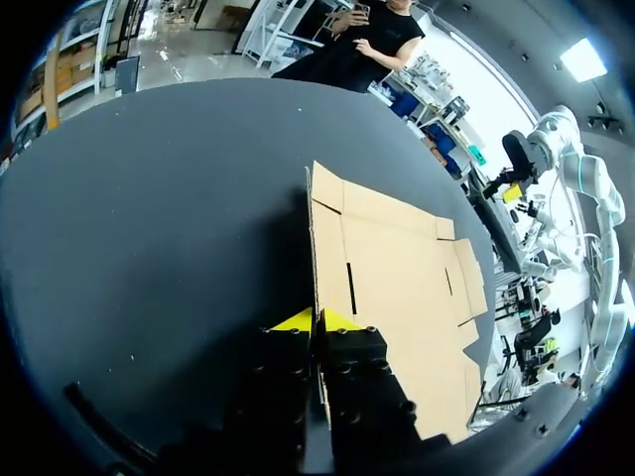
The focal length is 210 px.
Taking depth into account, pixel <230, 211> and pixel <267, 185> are 4.5 centimetres apart.
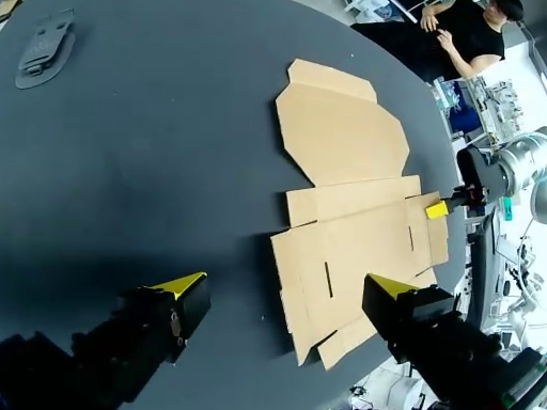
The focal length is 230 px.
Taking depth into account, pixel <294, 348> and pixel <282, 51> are 37.2 centimetres apart.
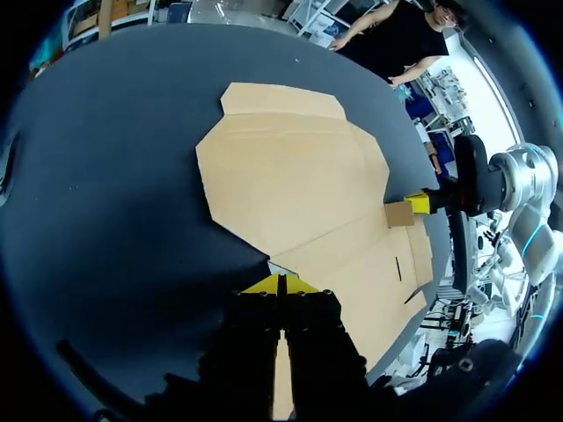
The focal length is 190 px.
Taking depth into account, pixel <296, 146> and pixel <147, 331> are 22.1 centimetres apart.
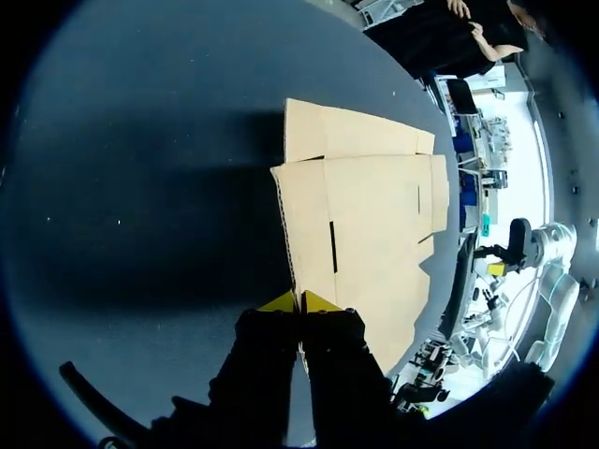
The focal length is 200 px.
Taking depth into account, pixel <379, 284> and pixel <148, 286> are 21.2 centimetres apart.
